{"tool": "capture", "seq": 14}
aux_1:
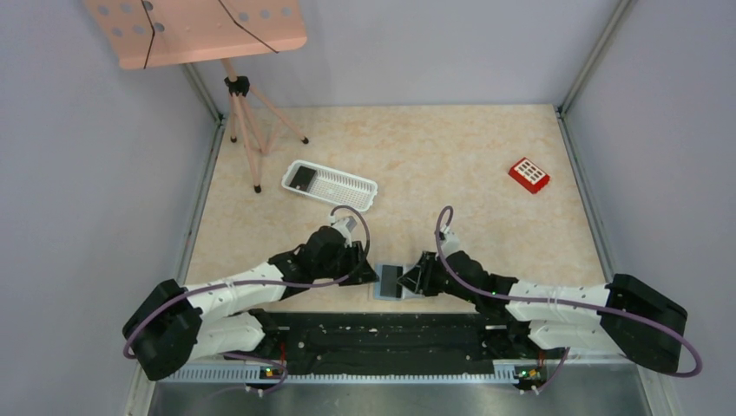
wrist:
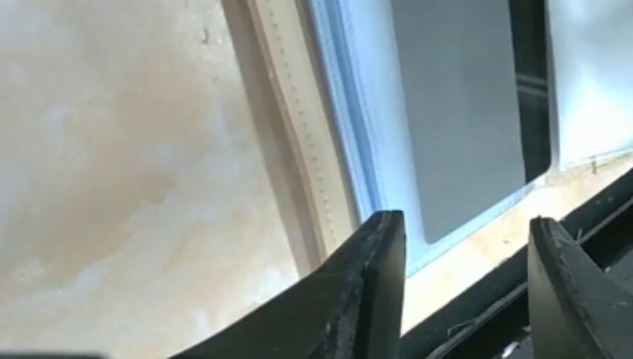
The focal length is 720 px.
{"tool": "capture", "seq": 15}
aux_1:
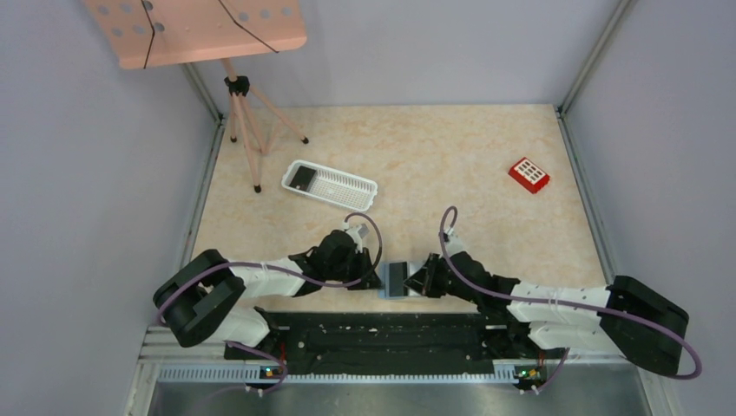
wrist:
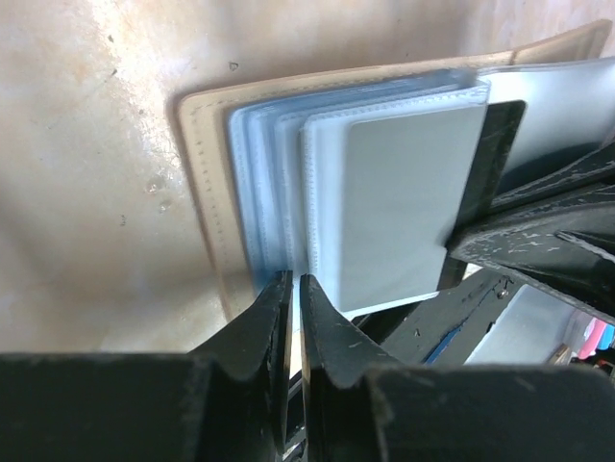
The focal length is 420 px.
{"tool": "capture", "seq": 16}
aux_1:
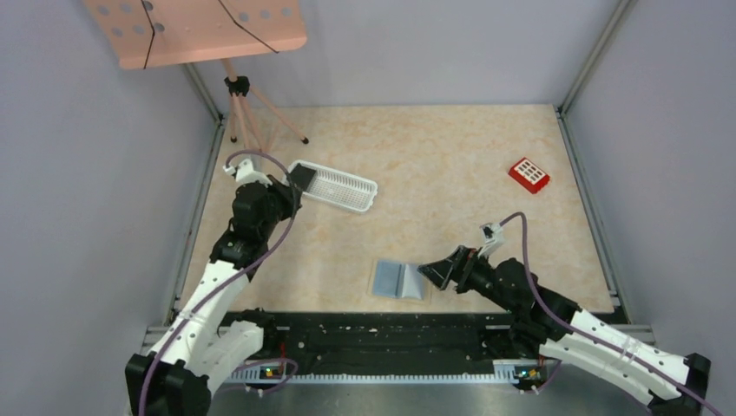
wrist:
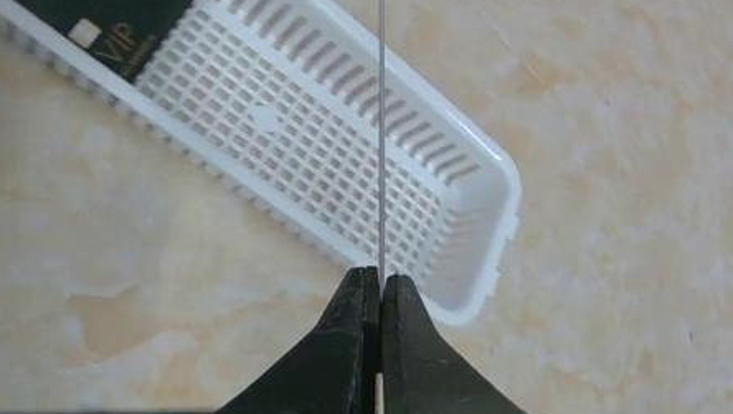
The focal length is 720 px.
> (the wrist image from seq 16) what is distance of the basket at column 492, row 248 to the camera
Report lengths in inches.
14.7 in from the camera.
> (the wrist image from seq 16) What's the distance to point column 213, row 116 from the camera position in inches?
Its depth is about 13.5 in.
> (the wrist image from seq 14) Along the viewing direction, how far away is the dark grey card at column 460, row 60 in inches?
It's roughly 7.2 in from the lens.
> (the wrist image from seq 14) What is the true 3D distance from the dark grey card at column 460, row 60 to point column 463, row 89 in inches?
~0.3 in
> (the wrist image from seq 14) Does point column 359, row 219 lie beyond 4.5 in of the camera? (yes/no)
yes
